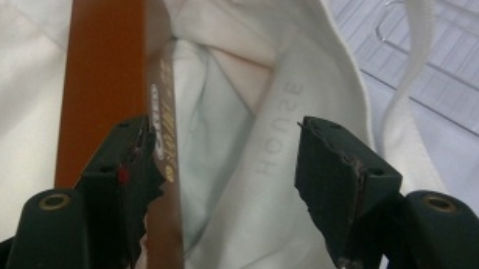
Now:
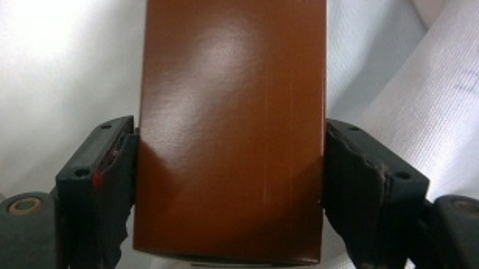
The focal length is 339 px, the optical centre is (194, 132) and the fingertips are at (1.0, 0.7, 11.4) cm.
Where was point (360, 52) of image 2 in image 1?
[226, 154]
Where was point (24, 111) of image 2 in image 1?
out of view
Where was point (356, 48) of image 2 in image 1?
[224, 153]
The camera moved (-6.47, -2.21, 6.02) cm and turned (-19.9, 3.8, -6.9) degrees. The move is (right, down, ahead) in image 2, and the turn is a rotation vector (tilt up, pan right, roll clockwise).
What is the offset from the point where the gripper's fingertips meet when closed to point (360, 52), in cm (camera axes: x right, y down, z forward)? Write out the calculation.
Match in image 1: (226, 154)
Lens distortion: small
Corrected for the turn = (226, 154) rotated by (19.9, -3.8, 6.9) degrees = (208, 37)
Parallax in x = 208 - 360 = -152 px
Pixels from centre = 208 - 194 = 14 px
Depth = (focal length * move right - pixels from centre * move ahead) / parallax = (339 * (-6.47) - 14 * 6.02) / (-152) = (-2193.33 - 84.28) / (-152) = -2277.61 / (-152) = 15.0 cm
Right of the camera = (x - centre x) * depth / focal length = (360 - 194) * 15.0 / 339 = 7.3 cm
Down from the camera = (y - centre y) * depth / focal length = (52 - 132) * 15.0 / 339 = -3.5 cm
From the fingertips = (right, down, depth) - fingertips = (7.3, -3.5, 15.0) - (1.0, 0.7, 11.4) = (6.3, -4.2, 3.6) cm
Between the fingers? no
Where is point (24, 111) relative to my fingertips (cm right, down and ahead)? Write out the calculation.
Match in image 1: out of view, so can't triangulate
Estimated depth ≈ 14.7 cm
Right of the camera = (x - centre x) * depth / focal length = (24 - 194) * 14.7 / 339 = -7.4 cm
Down from the camera = (y - centre y) * depth / focal length = (111 - 132) * 14.7 / 339 = -0.9 cm
From the fingertips = (right, down, depth) - fingertips = (-7.4, -0.9, 14.7) - (1.0, 0.7, 11.4) = (-8.4, -1.6, 3.3) cm
Between the fingers? no
